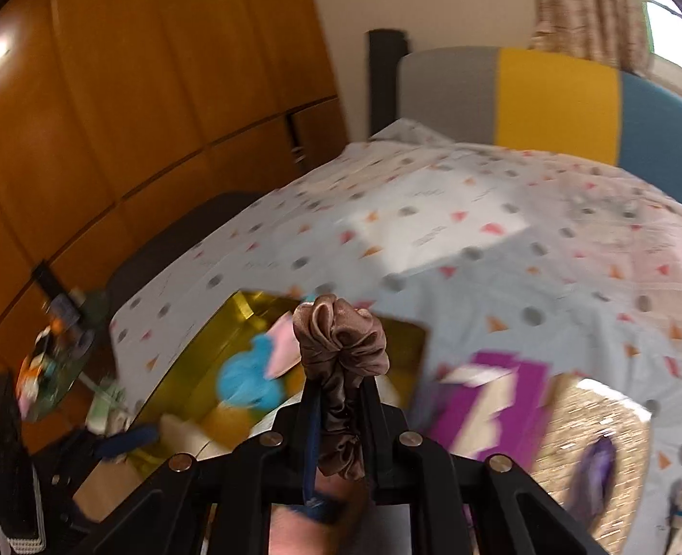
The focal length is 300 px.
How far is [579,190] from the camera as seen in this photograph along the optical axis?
519mm

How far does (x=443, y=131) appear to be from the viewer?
85.5 centimetres

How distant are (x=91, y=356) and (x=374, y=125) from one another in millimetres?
1244

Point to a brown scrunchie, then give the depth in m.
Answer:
(340, 346), 0.099 m

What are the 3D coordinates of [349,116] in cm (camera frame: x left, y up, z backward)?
(-4.5, 85.6, -141.1)

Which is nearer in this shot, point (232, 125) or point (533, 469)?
point (533, 469)

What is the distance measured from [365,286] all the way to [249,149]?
0.973 meters

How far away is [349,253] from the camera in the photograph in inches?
19.06

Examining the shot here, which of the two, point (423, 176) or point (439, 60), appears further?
point (439, 60)

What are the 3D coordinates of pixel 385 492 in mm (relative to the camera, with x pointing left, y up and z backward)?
(-12, -54, -60)

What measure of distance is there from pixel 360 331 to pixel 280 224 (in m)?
0.547

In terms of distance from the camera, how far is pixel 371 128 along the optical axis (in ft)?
3.724

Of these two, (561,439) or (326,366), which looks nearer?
(326,366)

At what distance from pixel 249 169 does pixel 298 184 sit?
0.441 m

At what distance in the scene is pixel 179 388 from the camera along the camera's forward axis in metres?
0.323

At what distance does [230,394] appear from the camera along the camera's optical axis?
261 millimetres

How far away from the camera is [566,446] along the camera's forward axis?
4.98 inches

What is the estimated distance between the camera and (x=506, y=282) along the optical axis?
0.375 meters
